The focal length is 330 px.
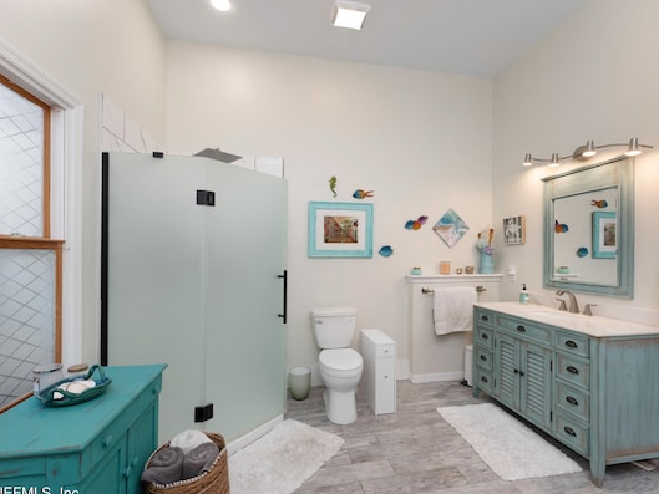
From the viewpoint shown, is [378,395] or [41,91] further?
[378,395]

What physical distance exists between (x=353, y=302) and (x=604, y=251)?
81.2 inches

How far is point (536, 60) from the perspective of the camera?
2935mm

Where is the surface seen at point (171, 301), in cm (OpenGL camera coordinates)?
(-94, -33, -198)

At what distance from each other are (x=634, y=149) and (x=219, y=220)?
263 cm

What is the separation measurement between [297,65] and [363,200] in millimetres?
1461

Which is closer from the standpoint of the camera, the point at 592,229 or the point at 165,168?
the point at 165,168

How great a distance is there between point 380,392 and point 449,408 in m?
0.61

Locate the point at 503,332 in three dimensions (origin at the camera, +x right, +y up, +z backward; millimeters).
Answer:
(1396, -689, -2557)

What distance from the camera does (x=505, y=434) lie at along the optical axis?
7.44 feet

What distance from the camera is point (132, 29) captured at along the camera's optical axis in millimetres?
2317

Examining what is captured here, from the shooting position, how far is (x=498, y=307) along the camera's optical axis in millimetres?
2717

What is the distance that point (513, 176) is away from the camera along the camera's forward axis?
10.5 ft

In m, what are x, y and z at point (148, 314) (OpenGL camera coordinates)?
(-1.06, -0.40, -1.96)

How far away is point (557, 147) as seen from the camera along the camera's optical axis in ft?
8.90

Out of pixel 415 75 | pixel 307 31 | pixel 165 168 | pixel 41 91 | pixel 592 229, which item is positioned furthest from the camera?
pixel 415 75

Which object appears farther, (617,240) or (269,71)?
(269,71)

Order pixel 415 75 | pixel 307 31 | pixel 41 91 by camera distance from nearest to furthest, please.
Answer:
1. pixel 41 91
2. pixel 307 31
3. pixel 415 75

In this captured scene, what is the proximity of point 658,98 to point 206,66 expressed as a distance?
11.2 ft

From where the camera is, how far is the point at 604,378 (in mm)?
1769

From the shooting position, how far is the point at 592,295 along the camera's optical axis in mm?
2341

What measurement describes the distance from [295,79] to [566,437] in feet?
11.7

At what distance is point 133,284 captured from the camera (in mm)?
1938
